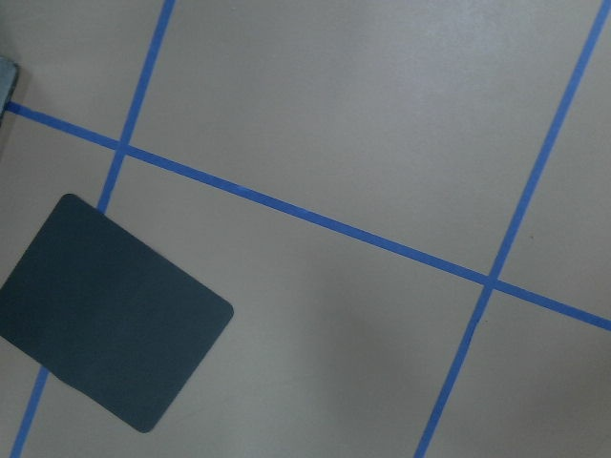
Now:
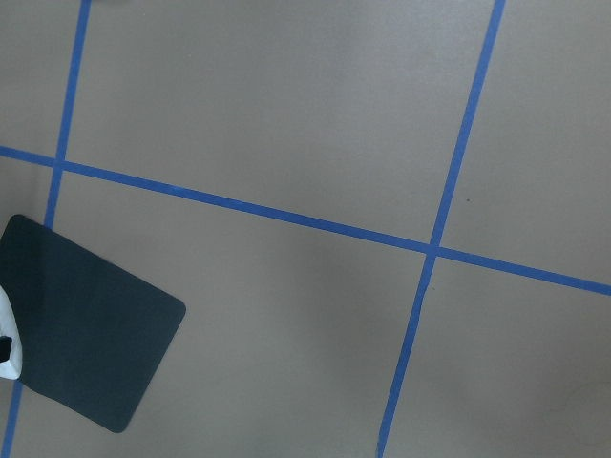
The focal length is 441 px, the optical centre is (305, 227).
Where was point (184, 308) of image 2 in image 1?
[232, 311]
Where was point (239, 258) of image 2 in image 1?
[295, 267]
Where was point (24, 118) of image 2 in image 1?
[91, 96]
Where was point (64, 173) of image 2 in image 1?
[126, 157]
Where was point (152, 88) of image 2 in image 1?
[230, 83]
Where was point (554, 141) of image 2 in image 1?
out of view
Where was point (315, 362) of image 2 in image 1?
[358, 381]
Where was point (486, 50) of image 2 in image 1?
[568, 92]
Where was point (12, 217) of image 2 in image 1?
[64, 195]
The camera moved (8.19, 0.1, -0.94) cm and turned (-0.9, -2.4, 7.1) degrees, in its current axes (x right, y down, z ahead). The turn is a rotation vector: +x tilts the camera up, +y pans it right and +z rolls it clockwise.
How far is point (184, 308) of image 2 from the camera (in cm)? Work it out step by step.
Match in image 1: (232, 311)
Lens distortion: small
With the camera's turn undone = (232, 311) rotated by (0.9, 2.4, -7.1) degrees = (261, 311)
Parallax in x = 261 - 184 = 77 px
Pixels from centre = 261 - 305 = -44 px
Depth = (focal length × move right - pixels from centre × move ahead) / parallax = (441 × 8.19 - (-44) × (-0.94)) / 77 = (3611.79 - 41.36) / 77 = 3570.43 / 77 = 46.4 cm
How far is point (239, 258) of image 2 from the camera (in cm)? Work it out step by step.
Match in image 1: (295, 267)
Lens distortion: small
With the camera's turn undone = (295, 267) rotated by (0.9, 2.4, -7.1) degrees = (318, 260)
Parallax in x = 318 - 239 = 79 px
Pixels from centre = 318 - 305 = 13 px
Depth = (focal length × move right - pixels from centre × move ahead) / parallax = (441 × 8.19 - 13 × (-0.94)) / 79 = (3611.79 - (-12.22)) / 79 = 3624.01 / 79 = 45.9 cm
